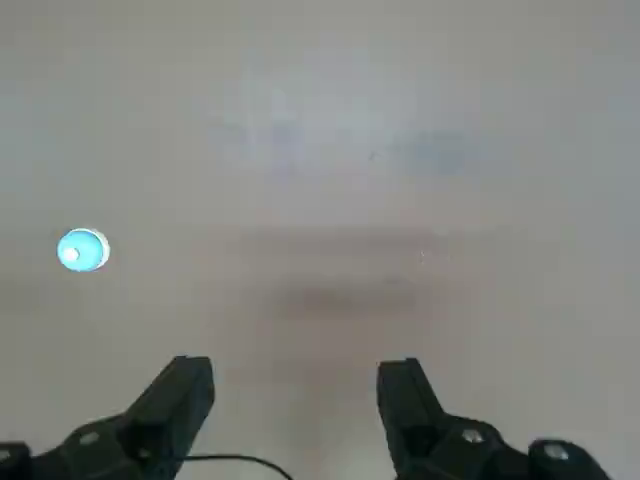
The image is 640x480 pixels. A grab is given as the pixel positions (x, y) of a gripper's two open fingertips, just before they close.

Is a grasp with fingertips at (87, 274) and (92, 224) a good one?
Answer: Yes

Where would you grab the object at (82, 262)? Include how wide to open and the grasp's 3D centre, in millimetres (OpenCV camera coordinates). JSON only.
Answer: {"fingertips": [[74, 223], [98, 274]], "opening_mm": 80, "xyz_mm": [-344, 7, 558]}

